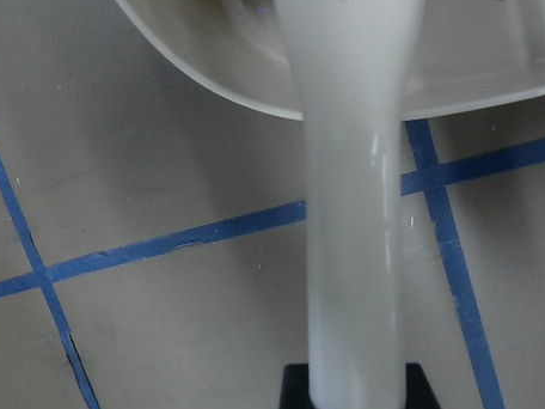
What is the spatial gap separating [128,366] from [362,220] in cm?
25.1

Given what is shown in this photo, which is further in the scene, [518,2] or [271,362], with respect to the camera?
[271,362]

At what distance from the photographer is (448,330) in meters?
0.257

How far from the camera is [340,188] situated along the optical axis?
0.128 meters

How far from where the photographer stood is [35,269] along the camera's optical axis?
1.127 ft

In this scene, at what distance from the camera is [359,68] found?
4.86 inches

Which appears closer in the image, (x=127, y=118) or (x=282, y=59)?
(x=282, y=59)

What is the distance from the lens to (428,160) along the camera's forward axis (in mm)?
240

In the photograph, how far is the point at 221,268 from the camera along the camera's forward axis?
0.965ft

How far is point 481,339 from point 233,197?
5.37 inches

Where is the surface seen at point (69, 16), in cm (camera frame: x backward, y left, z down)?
(-28.8, 10.3, -9.6)

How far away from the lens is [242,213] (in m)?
0.281

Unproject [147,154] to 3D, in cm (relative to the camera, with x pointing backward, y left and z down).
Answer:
(-29.2, 6.4, -2.6)

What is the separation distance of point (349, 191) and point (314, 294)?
0.086 ft

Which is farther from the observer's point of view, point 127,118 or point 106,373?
point 106,373

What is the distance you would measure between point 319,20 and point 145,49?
6.84 inches

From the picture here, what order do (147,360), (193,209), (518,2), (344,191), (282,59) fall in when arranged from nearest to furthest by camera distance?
(344,191)
(518,2)
(282,59)
(193,209)
(147,360)

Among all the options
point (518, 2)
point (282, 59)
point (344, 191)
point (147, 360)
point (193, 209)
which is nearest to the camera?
point (344, 191)

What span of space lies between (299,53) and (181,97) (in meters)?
0.157

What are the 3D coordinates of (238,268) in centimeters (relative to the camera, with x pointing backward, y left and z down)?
(-29.0, 1.8, 3.3)

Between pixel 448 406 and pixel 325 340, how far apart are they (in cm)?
16.8

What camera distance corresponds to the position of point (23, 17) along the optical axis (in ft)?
0.981

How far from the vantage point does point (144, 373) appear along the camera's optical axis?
333mm
